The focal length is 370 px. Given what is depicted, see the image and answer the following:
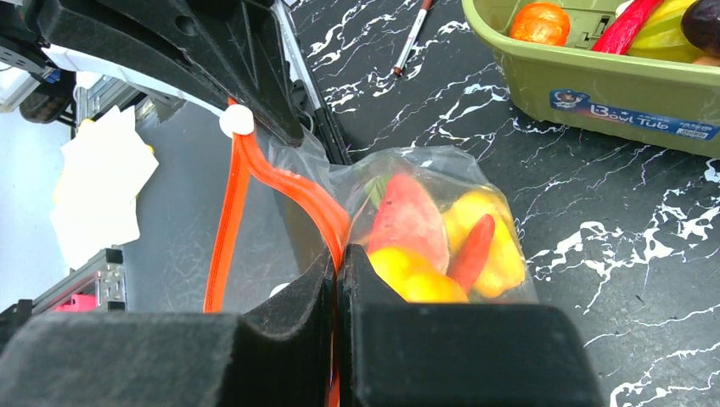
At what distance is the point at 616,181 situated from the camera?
0.363 meters

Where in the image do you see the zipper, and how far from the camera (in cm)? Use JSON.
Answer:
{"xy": [298, 191], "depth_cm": 14.8}

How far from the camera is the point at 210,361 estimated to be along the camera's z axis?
0.106 feet

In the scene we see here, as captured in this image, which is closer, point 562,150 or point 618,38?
point 618,38

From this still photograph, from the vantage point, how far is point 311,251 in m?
0.508

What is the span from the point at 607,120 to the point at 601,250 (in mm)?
124

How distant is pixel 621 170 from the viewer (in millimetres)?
364

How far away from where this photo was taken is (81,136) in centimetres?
83.1

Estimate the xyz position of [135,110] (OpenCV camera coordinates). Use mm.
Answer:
(-512, -220, 830)

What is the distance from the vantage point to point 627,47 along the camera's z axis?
1.069ft

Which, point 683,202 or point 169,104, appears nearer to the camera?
point 683,202

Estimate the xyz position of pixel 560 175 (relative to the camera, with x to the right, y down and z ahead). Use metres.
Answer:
(0.212, -0.033, 0.388)

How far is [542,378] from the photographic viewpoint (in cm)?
3.0

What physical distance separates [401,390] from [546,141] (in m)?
0.433

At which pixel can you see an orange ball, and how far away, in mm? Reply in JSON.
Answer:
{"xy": [540, 22], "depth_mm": 340}

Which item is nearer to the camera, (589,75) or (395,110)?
(589,75)

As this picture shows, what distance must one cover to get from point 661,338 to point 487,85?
316 mm

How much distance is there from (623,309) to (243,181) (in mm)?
352

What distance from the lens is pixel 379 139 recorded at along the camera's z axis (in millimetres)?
505

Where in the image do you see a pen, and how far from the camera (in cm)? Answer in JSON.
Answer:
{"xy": [413, 36], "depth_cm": 51.3}

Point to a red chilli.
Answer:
(474, 249)
